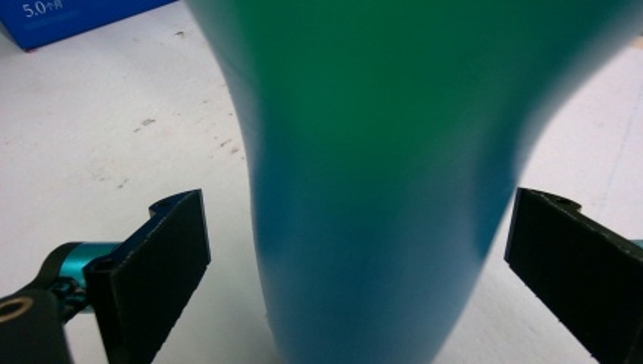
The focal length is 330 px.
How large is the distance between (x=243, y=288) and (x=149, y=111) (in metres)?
0.167

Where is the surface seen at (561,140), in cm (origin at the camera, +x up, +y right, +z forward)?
(2.6, 15.3, 20.7)

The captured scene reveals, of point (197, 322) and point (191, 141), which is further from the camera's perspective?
point (191, 141)

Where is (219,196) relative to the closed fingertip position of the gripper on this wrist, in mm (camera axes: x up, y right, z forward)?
(-2, -67, 76)

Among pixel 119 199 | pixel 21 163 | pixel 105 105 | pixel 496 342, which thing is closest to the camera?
pixel 496 342

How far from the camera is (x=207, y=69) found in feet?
0.926

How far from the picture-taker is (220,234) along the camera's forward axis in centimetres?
17.2

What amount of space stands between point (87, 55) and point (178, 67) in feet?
0.333

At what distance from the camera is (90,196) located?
193 millimetres

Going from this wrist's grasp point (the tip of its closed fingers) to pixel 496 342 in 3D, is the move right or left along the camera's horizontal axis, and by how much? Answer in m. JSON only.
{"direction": "right", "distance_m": 0.062}

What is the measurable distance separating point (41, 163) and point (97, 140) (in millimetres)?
35

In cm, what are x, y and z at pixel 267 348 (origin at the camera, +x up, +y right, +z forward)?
(-6.8, -2.2, 13.5)

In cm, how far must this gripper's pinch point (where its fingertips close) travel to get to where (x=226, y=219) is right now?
9.0

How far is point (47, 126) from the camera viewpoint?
0.239m

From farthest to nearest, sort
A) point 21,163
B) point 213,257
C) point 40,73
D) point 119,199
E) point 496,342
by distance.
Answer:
point 40,73, point 21,163, point 119,199, point 213,257, point 496,342

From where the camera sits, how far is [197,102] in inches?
9.86

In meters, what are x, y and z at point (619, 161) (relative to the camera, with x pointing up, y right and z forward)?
(0.012, 0.177, 0.194)

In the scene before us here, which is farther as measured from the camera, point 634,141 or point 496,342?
point 634,141

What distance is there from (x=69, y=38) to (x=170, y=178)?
25.8 cm

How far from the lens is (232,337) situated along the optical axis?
138 millimetres

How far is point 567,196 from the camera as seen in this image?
179mm

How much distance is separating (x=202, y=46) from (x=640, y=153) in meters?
0.343

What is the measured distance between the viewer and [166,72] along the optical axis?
28.3 centimetres

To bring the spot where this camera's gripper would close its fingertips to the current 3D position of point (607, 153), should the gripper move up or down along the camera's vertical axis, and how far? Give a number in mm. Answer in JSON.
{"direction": "up", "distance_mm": 23}

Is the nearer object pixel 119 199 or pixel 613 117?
pixel 119 199

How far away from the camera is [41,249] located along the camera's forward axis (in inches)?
6.70

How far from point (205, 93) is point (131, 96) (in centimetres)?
6.0
